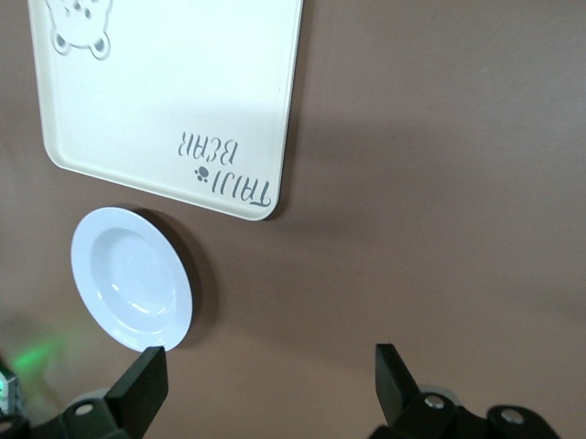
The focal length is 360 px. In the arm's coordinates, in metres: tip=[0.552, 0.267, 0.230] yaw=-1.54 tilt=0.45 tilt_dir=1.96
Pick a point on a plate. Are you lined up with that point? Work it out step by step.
Plate: pixel (132, 279)
Going straight down, the gripper lands at: (374, 223)
Error right in the picture: about -0.339 m
Error up in the picture: about -0.115 m
Picture right, in the arm's axes = (cos(yaw), sin(yaw)) = (cos(-1.54), sin(-1.54)) = (0.031, -1.000)
Picture up, in the arm's axes = (-sin(yaw), cos(yaw)) = (1.000, 0.031)
Move = error right * picture right + error up * picture up = -0.339 * (0.031, -1.000) + (-0.115) * (1.000, 0.031) = (-0.126, 0.335) m
Goal = tip + move = (0.552, 0.267) + (-0.126, 0.335) = (0.426, 0.602) m
Distance to move = sqrt((-0.126)^2 + 0.335^2) = 0.358 m
Lined up (within 0.02 m)? 0.358 >= 0.02, so no
